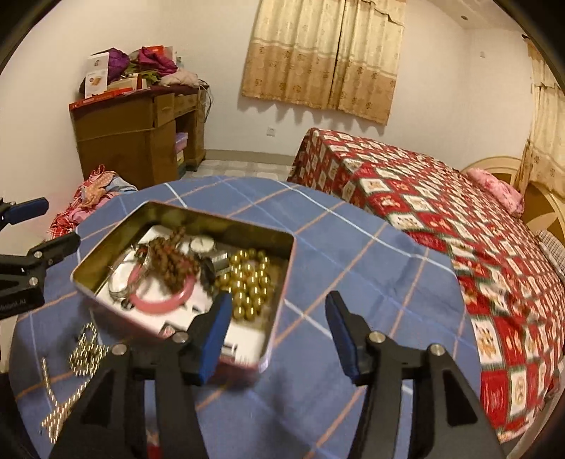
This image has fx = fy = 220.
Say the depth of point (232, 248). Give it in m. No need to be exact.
0.27 m
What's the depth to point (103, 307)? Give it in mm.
132 mm
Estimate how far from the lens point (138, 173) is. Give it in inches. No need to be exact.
39 in
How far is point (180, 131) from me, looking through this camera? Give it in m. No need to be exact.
1.54 m
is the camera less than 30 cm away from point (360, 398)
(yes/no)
yes
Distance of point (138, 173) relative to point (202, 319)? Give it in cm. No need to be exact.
123 cm
